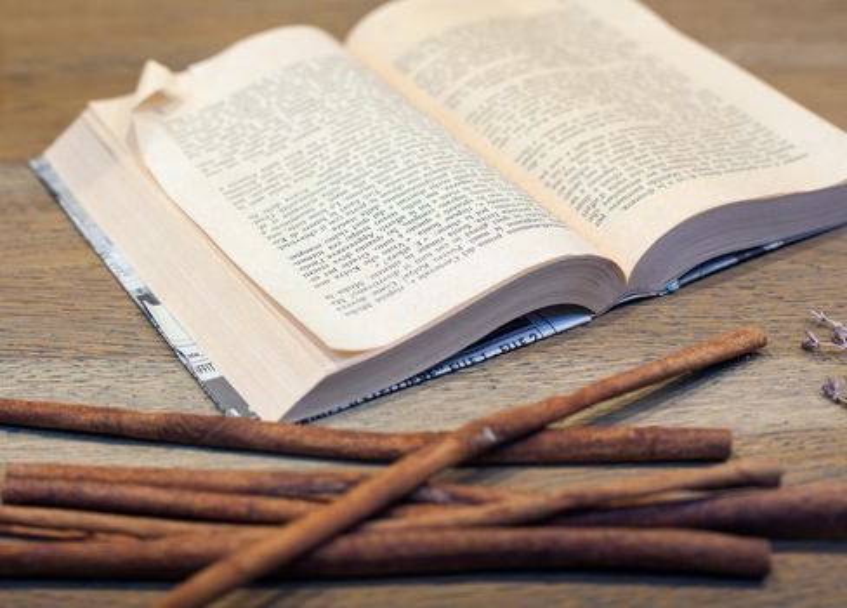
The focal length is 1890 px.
### Tell which is farther away: the book page at (337,188) or the long cinnamon stick at (245,480).
The book page.

